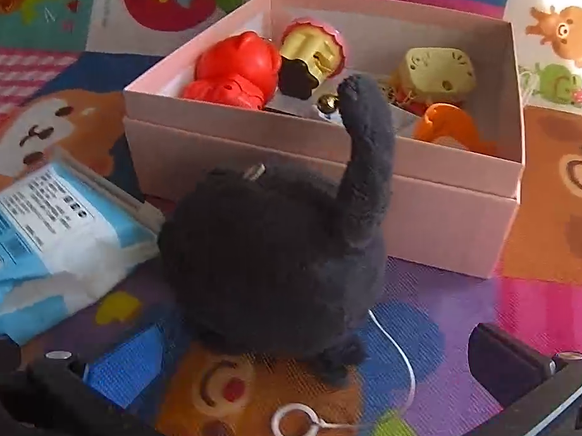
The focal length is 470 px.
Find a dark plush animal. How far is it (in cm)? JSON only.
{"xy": [273, 261], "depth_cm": 15.0}
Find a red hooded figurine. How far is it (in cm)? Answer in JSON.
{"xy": [238, 71], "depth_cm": 26.3}
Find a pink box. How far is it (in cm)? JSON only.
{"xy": [452, 210], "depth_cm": 19.9}
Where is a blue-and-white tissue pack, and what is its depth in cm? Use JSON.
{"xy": [62, 236], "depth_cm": 18.5}
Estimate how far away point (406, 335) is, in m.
0.198
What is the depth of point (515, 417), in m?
0.065
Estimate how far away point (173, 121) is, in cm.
22.0
